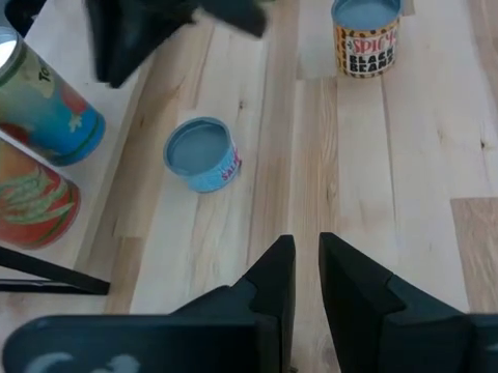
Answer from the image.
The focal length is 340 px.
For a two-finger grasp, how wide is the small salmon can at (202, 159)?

73 millimeters

